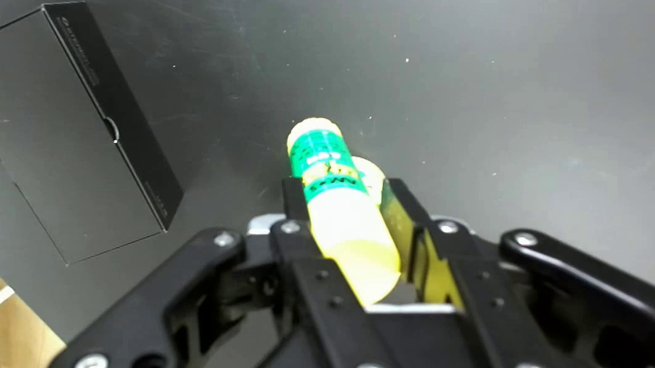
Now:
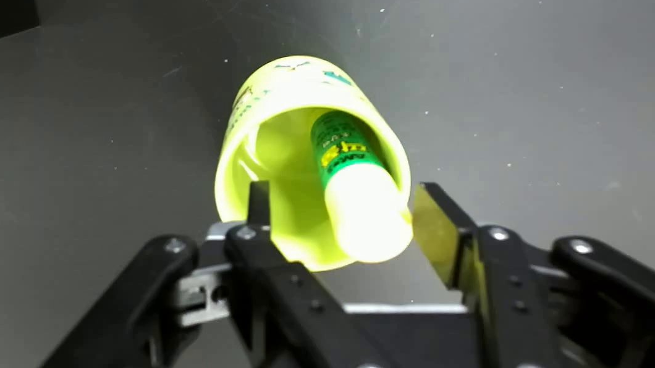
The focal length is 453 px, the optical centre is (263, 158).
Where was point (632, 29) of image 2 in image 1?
[533, 70]
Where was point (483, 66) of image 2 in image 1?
[447, 124]
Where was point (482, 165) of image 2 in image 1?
[477, 180]
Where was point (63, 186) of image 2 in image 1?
hidden
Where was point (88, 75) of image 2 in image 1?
[216, 210]
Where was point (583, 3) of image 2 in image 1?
[493, 68]
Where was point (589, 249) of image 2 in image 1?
on the gripper
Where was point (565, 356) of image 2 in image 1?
on the gripper
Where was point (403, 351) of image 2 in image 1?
on the gripper
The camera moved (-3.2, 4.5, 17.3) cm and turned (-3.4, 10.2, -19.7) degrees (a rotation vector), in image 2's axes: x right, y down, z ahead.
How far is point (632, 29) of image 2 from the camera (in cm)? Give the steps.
Match in image 1: (533, 70)
Lens distortion: small
Without the rotation = (533, 70) rotated by (3.4, -10.2, 19.7) degrees = (453, 127)
Parallax in x = 453 - 632 = -179 px
Pixels from centre = 453 - 263 = 190 px
Depth = (focal length × move right - pixels from centre × move ahead) / parallax = (453 × (-3.2) - 190 × 17.3) / (-179) = (-1449.6 - 3287) / (-179) = -4736.6 / (-179) = 26.5 cm
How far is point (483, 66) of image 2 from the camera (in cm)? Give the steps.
Match in image 1: (447, 124)
Lens distortion: small
Without the rotation = (447, 124) rotated by (3.4, -10.2, 19.7) degrees = (365, 147)
Parallax in x = 365 - 483 = -118 px
Pixels from centre = 365 - 263 = 102 px
Depth = (focal length × move right - pixels from centre × move ahead) / parallax = (453 × (-3.2) - 102 × 17.3) / (-118) = (-1449.6 - 1764.6) / (-118) = -3214.2 / (-118) = 27.2 cm
